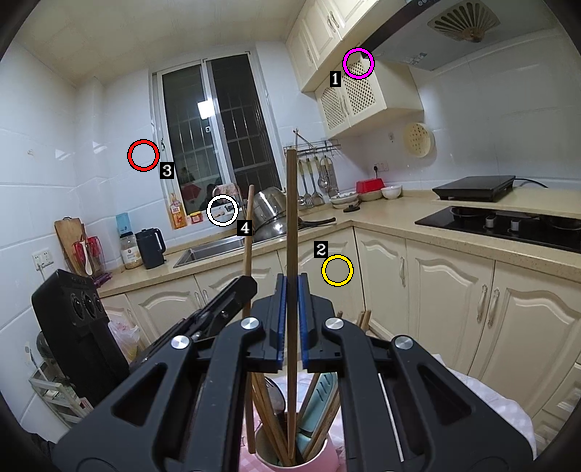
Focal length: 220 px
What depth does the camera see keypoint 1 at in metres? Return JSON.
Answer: {"answer_m": 1.009}
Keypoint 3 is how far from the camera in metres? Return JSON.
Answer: {"answer_m": 1.315}
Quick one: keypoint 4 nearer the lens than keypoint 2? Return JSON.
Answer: {"answer": false}
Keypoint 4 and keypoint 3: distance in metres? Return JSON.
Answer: {"answer_m": 0.749}
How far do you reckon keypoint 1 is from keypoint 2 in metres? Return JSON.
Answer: {"answer_m": 1.201}
